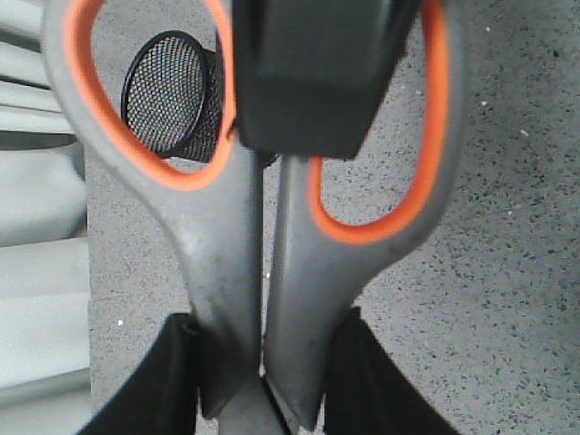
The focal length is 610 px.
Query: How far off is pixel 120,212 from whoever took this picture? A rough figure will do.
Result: 57 cm
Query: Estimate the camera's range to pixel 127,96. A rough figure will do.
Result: 41 cm
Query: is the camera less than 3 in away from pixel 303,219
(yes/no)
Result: no
